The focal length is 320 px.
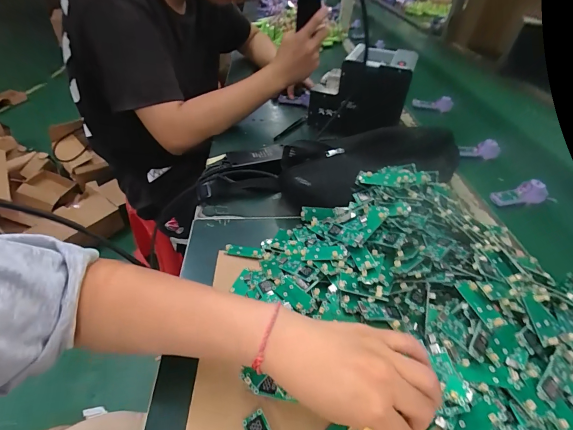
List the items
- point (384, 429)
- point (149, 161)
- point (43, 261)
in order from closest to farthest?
point (384, 429), point (43, 261), point (149, 161)

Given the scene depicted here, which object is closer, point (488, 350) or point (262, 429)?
point (262, 429)

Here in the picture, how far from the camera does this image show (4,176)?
143.5 centimetres

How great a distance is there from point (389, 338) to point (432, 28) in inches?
61.33

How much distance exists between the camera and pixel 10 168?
1453 mm

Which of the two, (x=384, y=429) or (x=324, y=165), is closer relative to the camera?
(x=384, y=429)

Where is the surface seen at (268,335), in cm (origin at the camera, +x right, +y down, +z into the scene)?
(-1.3, 8.7, 23.4)

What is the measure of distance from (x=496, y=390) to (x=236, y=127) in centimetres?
57.6

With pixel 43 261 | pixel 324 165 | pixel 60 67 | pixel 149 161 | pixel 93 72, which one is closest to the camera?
pixel 43 261

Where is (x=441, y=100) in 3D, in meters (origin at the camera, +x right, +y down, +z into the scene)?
(0.379, -0.279, 0.787)

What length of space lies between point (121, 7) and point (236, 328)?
582 mm

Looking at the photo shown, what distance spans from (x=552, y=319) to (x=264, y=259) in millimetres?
294

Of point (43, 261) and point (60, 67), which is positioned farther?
point (60, 67)

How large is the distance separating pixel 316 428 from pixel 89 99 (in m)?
0.70

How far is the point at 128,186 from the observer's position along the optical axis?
0.81 m

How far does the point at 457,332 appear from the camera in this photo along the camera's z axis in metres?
0.29

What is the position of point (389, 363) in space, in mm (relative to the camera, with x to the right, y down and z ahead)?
(73, 106, 229)

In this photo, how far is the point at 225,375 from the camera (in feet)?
0.94

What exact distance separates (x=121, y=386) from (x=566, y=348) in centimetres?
104.9

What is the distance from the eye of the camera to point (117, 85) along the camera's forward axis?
59.7cm

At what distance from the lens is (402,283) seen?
1.050ft

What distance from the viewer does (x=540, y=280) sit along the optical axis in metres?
0.34

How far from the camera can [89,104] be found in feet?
2.18
